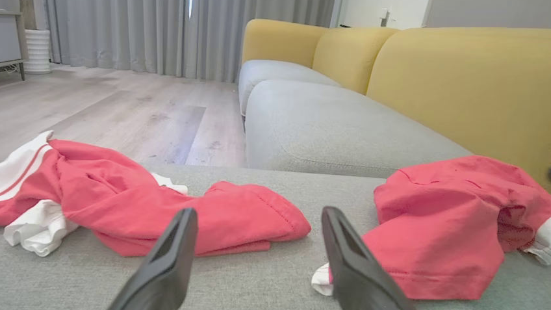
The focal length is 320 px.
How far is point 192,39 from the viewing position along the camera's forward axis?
11.249 ft

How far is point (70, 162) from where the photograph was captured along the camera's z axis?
11.98 inches

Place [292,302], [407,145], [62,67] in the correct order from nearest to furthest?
[292,302] → [407,145] → [62,67]

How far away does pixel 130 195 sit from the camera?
251 mm

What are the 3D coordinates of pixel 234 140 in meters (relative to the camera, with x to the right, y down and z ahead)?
(-0.220, -0.077, 1.741)

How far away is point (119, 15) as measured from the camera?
3259mm

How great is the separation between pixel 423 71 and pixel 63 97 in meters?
2.14

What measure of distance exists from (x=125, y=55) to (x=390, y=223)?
370.1 cm

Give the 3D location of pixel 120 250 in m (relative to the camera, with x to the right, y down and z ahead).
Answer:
(-0.122, 0.075, 0.236)

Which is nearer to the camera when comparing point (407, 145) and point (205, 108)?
point (407, 145)

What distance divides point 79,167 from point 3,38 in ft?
8.64

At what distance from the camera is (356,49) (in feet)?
6.14

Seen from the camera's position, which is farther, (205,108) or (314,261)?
(205,108)

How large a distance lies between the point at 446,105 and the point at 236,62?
9.158 ft

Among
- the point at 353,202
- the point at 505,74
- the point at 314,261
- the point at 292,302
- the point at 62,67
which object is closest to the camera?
the point at 292,302

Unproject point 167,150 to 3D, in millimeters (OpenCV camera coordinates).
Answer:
(-496, -20, 1457)

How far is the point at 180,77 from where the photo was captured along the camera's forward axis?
346.6cm

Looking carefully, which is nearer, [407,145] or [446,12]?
[407,145]

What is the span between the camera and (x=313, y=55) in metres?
2.76

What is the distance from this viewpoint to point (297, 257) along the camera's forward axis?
0.27 metres

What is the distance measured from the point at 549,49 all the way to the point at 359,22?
6.860 ft

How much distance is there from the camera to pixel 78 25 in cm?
322.9

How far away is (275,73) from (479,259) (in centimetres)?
167.8
